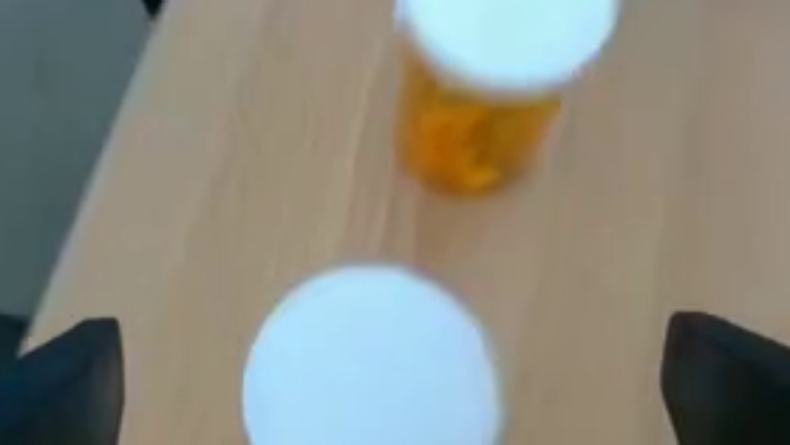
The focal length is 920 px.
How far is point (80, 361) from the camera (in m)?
0.092
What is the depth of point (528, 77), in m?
0.183
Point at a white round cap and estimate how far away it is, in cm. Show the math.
Pixel: (372, 389)
Edge pixels: (244, 396), (499, 396)
Span in the image = 499 - 244 = 255 px
Physical span: about 4.3 cm
Depth = focal length * physical span / span in the image = 920 * 4.3 / 255 = 15.5 cm
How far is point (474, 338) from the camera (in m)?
0.158
